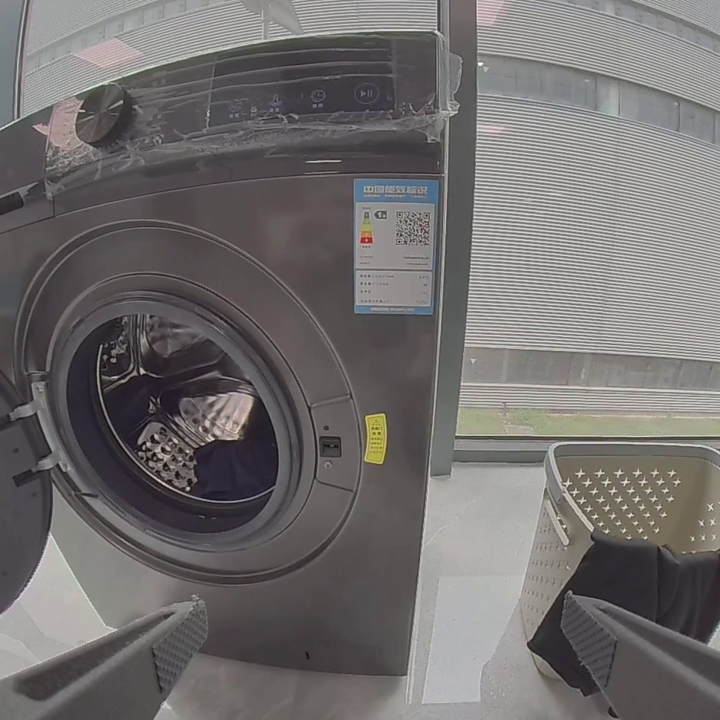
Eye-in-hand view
1. From the middle of the image, which direction, left or right, should a sideways sweep go so that it reaches the border having never met the dark cloth at (676, 591)?
Left.
2. Pushing it away from the image centre, which direction does the washing machine at (196, 252) go: right or left?
Left.
